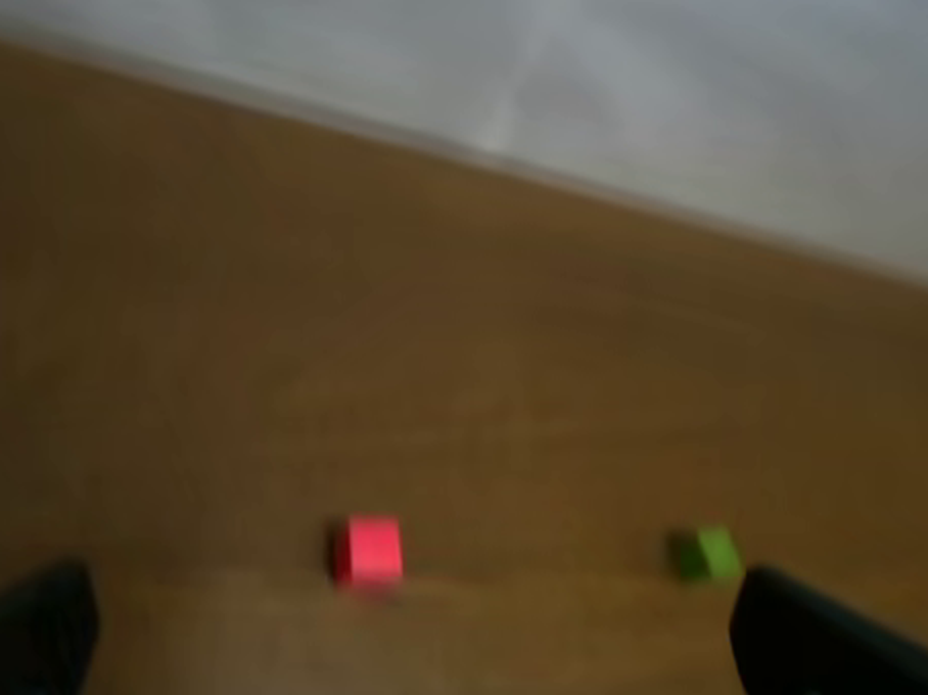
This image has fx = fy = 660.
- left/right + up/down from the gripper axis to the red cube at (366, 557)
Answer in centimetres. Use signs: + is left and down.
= 3.0, 15.8
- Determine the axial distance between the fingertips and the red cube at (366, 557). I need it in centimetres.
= 17.4
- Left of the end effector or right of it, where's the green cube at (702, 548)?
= right
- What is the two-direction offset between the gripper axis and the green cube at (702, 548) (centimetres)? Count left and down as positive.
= -16.9, 21.6
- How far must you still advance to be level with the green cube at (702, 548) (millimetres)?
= 254
